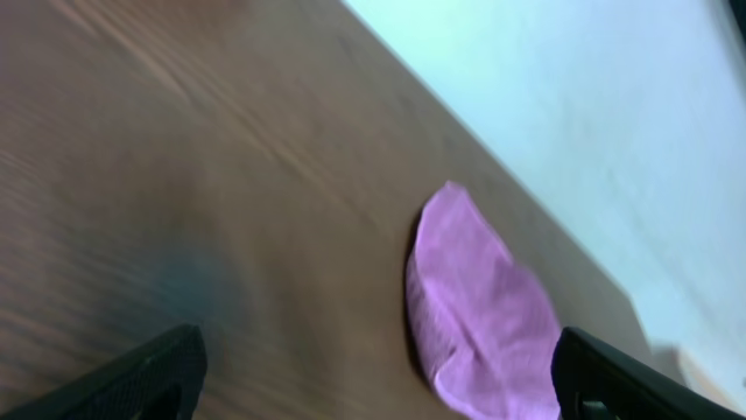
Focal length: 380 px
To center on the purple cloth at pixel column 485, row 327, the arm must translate right.
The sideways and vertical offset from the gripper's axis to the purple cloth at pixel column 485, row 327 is 4 in right and 8 in down.
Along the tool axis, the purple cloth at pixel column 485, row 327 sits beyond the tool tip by 9 in.
